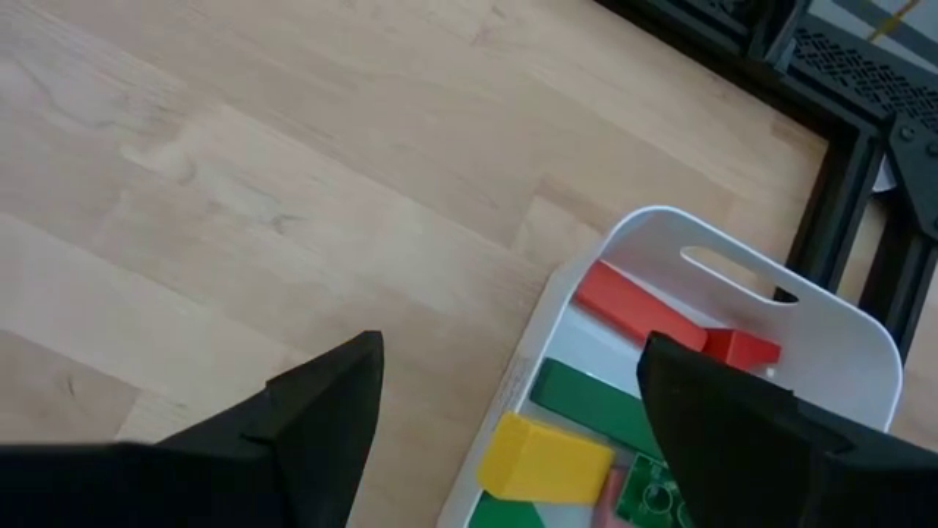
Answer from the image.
Vertical direction in the photo, the green bar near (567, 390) to the red-orange bar block near (610, 295): up.
the way the red-orange bar block near (610, 295) has to move sideways to be horizontally centred in the shot: left.
Horizontal side of the fingertips where the green bar appears: right
